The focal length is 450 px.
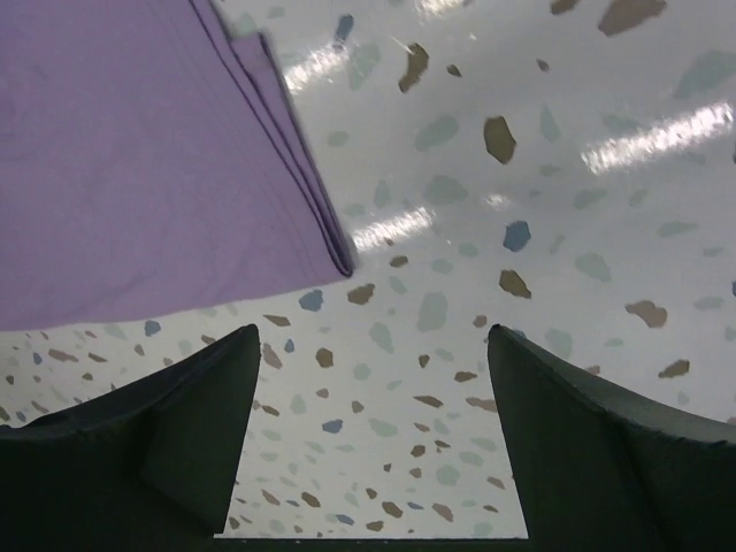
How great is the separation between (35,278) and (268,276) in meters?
0.200

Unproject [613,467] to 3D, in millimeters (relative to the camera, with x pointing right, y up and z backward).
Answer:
(37, -29, -71)

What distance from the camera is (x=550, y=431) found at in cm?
9.7

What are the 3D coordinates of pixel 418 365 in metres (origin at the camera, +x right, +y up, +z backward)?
(0.024, -0.048, -0.267)

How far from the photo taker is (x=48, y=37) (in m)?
0.230

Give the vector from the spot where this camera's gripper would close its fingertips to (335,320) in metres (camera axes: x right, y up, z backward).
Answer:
(-0.023, -0.004, -0.119)

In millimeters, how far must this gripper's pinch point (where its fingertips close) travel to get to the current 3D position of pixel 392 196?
93

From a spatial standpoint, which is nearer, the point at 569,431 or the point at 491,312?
the point at 569,431

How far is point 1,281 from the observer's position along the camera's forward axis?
343 millimetres

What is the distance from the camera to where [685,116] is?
0.170 metres

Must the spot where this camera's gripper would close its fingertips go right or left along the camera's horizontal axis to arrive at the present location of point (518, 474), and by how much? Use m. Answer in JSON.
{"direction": "right", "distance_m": 0.039}

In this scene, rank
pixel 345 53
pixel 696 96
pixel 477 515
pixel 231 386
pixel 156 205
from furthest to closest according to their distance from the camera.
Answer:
1. pixel 477 515
2. pixel 156 205
3. pixel 345 53
4. pixel 696 96
5. pixel 231 386

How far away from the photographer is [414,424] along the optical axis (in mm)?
292

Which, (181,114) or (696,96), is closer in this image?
(696,96)

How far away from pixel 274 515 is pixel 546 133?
377mm

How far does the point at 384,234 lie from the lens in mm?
231

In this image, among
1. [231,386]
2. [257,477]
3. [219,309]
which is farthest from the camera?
[257,477]

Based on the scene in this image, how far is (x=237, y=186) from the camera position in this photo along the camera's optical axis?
24.1 cm

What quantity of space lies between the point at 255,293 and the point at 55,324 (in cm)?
19.5

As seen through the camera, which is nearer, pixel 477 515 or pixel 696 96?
pixel 696 96

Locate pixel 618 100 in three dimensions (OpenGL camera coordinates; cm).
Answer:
(9.4, 7.1, -17.4)

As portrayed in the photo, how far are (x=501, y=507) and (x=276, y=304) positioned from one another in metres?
0.206

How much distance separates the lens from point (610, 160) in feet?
0.607

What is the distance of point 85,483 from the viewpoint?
61 mm

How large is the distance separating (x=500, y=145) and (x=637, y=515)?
0.160 meters

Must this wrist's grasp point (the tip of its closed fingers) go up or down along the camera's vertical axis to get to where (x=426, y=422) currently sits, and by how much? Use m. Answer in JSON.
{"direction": "down", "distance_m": 0.071}

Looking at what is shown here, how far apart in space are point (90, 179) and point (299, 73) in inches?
6.12
